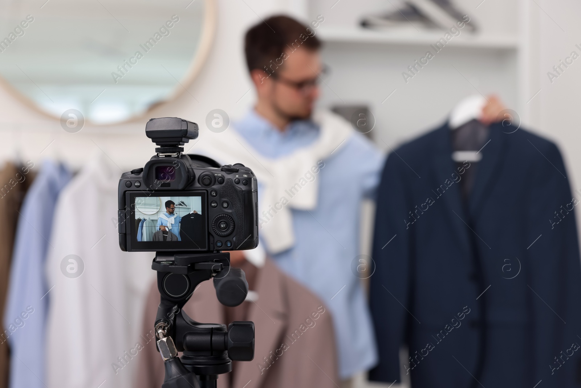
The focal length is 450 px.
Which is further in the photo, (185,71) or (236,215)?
(185,71)

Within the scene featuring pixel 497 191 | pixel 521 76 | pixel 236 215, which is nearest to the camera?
pixel 236 215

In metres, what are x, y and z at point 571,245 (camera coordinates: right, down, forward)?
(0.73, 0.13, 1.18)

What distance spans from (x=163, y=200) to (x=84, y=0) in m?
1.13

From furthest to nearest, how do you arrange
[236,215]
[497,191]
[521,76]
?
[521,76]
[497,191]
[236,215]

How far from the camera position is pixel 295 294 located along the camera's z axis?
1.08 metres

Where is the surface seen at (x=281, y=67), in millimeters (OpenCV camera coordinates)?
(-24, -333, 1190)

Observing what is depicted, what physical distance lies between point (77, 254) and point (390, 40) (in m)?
1.10

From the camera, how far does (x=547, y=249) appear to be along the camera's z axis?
1.14m

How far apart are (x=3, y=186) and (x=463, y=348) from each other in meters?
1.23

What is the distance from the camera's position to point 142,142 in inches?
54.9

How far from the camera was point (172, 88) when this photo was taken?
4.49ft

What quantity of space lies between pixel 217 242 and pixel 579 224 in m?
1.52

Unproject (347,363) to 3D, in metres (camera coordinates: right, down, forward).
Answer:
(0.15, 0.43, 1.17)

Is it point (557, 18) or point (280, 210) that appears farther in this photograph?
point (557, 18)

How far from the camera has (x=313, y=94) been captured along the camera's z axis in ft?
4.04

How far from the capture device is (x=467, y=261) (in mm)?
1146

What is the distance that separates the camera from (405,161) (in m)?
1.23

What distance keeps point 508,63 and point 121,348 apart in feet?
4.97

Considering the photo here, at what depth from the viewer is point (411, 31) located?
1461 millimetres

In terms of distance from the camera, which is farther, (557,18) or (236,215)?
(557,18)

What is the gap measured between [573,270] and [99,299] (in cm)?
121

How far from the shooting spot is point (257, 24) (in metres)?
1.24
